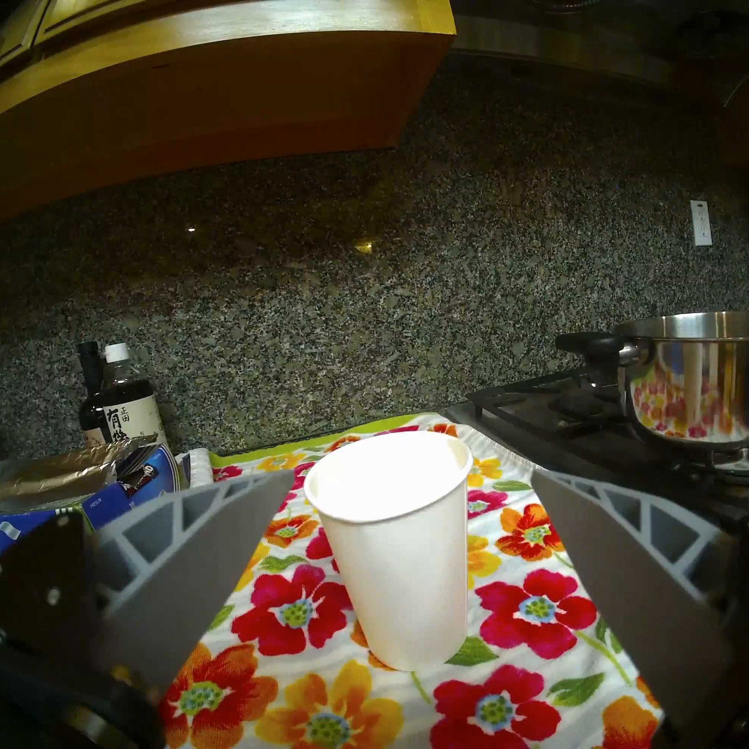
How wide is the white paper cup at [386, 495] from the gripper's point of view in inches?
2.5
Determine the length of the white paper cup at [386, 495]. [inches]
4.8
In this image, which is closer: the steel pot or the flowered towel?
flowered towel
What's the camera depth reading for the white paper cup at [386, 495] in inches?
8.3
